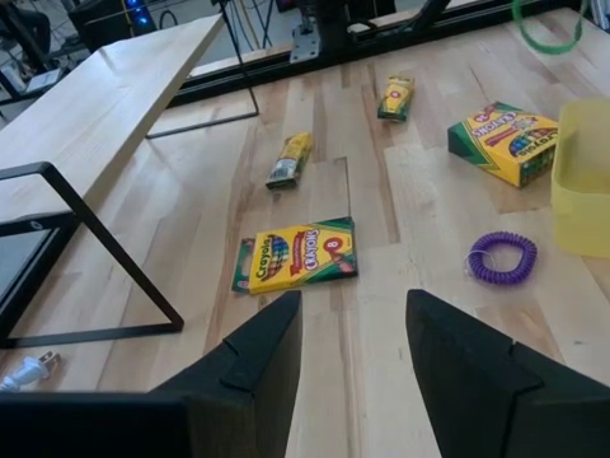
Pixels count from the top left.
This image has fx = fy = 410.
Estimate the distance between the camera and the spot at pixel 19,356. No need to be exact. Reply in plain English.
The photo places the spot at pixel 19,356 at a depth of 40 centimeters.
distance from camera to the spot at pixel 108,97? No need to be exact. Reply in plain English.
The estimated depth of the spot at pixel 108,97 from the camera is 43 centimeters.
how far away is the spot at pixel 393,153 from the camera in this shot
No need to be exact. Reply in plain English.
The photo places the spot at pixel 393,153 at a depth of 47 centimeters.
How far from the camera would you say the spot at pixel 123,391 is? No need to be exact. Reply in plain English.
From the viewpoint of this photo, the spot at pixel 123,391 is 34 centimeters away.
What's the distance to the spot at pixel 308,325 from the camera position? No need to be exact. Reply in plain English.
The photo places the spot at pixel 308,325 at a depth of 33 centimeters.
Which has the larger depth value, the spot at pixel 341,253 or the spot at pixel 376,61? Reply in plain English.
Of the spot at pixel 341,253 and the spot at pixel 376,61, the one with the larger depth is the spot at pixel 376,61.
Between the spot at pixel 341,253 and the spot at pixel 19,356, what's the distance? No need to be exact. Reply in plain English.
The spot at pixel 19,356 lies at a distance from the spot at pixel 341,253 of about 32 centimeters.
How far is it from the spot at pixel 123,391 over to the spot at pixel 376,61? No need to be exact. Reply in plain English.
The distance separating the spot at pixel 123,391 and the spot at pixel 376,61 is roughly 59 centimeters.
